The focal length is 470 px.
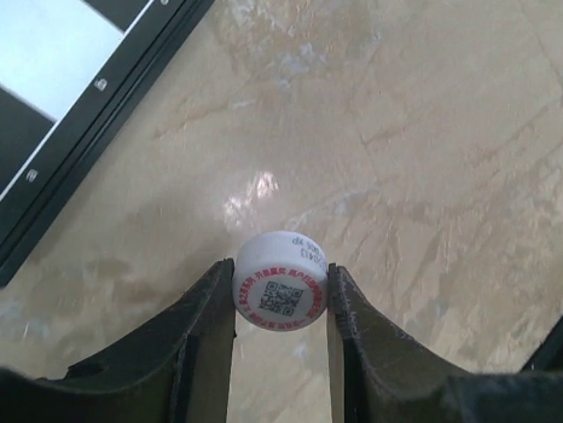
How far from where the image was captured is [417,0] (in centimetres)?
22.5

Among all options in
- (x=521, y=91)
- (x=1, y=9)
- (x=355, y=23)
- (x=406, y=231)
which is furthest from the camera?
(x=521, y=91)

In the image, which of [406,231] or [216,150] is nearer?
[216,150]

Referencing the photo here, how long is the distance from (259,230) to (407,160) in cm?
8.5

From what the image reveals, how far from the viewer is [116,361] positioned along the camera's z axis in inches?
3.10

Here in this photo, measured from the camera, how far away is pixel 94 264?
17.6 cm

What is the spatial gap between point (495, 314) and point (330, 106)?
159 mm

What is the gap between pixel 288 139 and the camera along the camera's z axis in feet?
0.668

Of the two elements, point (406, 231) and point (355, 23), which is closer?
point (355, 23)

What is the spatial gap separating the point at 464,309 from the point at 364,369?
0.207m

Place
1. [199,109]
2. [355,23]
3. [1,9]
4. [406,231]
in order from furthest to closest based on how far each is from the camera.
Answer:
[406,231], [355,23], [199,109], [1,9]

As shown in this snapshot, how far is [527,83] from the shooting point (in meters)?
0.263

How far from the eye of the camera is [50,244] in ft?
0.556

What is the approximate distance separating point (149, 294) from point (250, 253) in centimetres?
6.6

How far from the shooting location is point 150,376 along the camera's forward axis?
69mm

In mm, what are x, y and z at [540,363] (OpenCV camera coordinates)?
(160, 94, 284)

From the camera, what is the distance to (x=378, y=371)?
0.233ft

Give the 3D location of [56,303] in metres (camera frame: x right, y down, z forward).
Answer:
(-0.080, 0.033, 0.172)

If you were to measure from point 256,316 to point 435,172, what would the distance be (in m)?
0.141

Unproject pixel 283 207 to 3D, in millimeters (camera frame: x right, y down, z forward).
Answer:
(1, -2, 206)

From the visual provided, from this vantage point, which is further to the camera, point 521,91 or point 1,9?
point 521,91

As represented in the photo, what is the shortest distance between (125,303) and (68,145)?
65 mm

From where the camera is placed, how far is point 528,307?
11.00 inches
